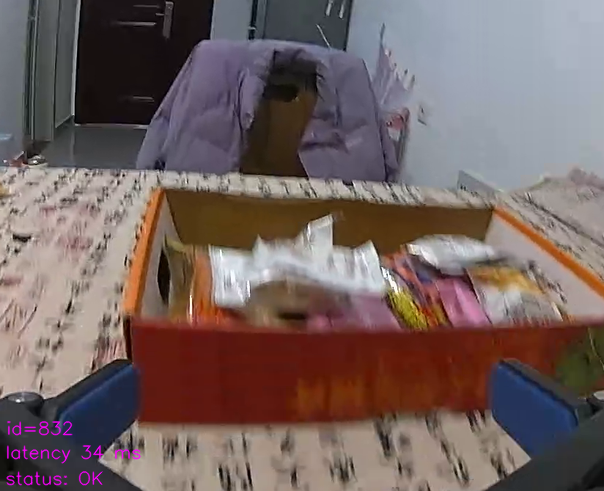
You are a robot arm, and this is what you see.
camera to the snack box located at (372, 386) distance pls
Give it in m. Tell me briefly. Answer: Somewhere near 0.295 m.
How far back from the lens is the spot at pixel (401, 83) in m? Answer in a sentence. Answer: It's about 2.268 m away.
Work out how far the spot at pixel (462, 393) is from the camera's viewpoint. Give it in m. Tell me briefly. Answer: Roughly 0.312 m.
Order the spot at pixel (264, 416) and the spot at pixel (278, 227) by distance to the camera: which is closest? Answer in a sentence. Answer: The spot at pixel (264, 416) is the nearer one.
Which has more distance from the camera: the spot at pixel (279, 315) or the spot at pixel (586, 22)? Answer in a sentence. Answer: My answer is the spot at pixel (586, 22).
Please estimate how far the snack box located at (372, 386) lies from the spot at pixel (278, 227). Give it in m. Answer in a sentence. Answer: It comes to 0.224 m.
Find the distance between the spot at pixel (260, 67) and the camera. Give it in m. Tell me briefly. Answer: Close to 1.246 m.
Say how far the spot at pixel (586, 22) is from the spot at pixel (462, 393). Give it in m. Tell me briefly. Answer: Looks like 1.189 m.
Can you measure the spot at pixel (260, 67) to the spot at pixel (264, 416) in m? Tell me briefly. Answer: About 1.084 m.
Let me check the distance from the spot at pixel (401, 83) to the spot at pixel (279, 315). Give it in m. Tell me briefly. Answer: Roughly 2.128 m in a straight line.
